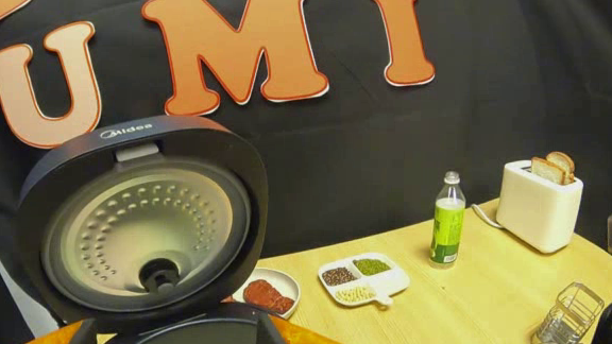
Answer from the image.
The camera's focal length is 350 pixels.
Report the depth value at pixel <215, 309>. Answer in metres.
~0.369 metres

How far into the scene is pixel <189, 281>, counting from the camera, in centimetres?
~33.8 centimetres

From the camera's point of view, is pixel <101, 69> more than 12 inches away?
Yes

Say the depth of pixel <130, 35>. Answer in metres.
~0.616 metres

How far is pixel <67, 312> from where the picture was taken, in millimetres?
~253 millimetres

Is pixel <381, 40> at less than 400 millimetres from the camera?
No

